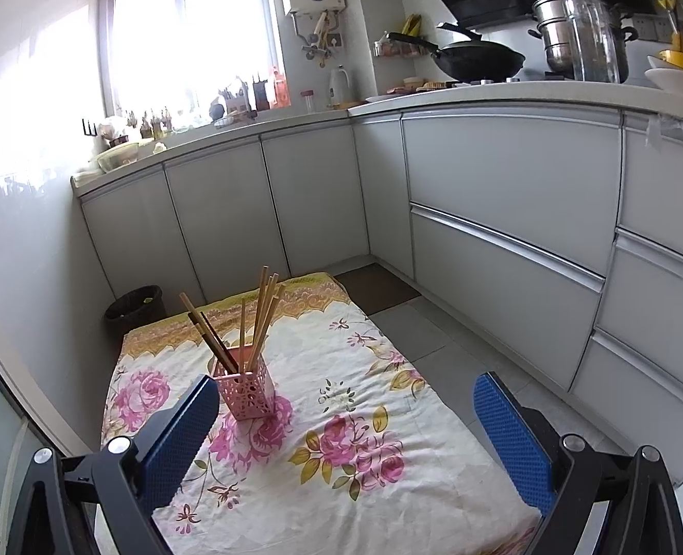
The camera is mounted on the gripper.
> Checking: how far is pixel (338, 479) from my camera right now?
35.4 centimetres.
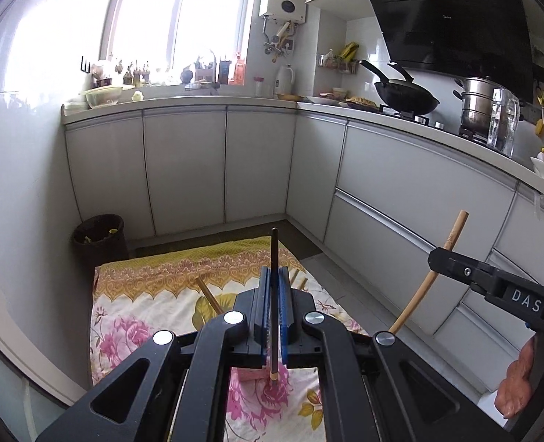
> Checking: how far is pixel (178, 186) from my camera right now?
105.6 centimetres.
